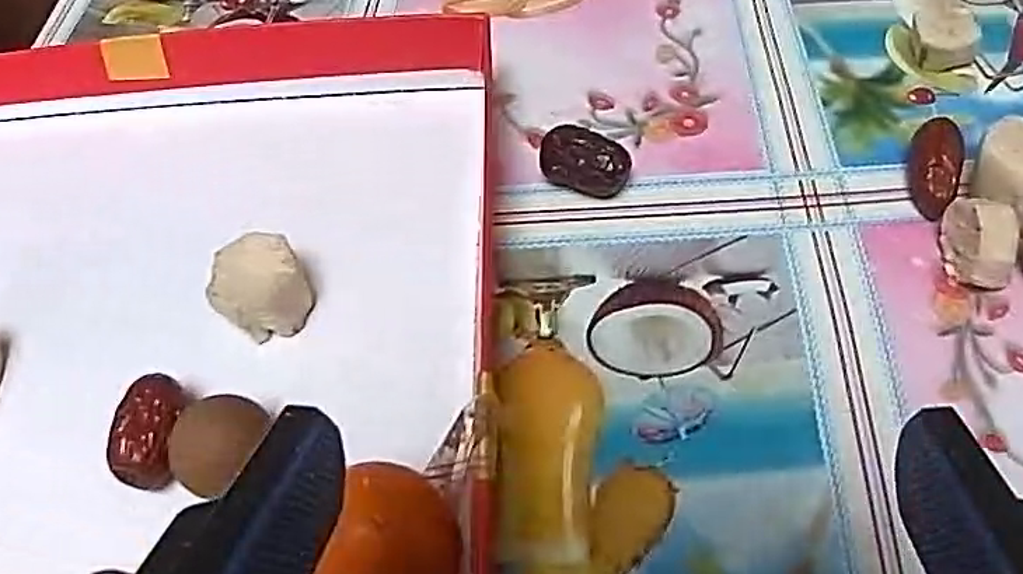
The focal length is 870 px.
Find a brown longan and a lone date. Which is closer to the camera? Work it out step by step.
Brown longan: pixel (216, 443), depth ~ 16.6 cm
Lone date: pixel (586, 160), depth ~ 23.9 cm
Compare the depths: 16.6 < 23.9
Closer to the camera: brown longan
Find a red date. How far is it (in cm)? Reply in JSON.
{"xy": [146, 427], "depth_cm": 16.9}
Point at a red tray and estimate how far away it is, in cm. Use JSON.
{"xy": [293, 58], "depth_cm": 26.2}
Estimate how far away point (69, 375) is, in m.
0.194
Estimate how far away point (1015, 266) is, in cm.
22.2
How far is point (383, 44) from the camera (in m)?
0.260
